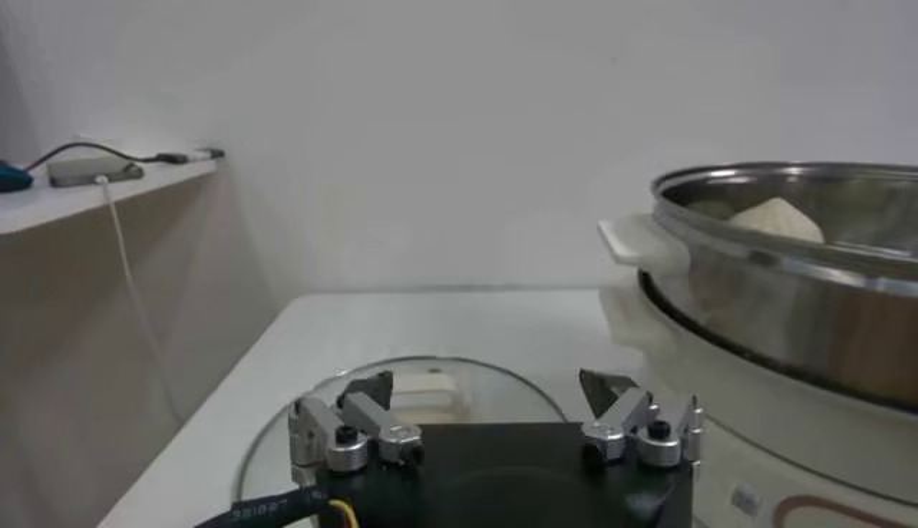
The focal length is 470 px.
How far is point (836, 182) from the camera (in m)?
0.415
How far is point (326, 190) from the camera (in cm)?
67.9
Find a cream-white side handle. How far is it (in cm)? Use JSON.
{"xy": [641, 244], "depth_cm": 30.8}
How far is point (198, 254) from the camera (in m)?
0.719
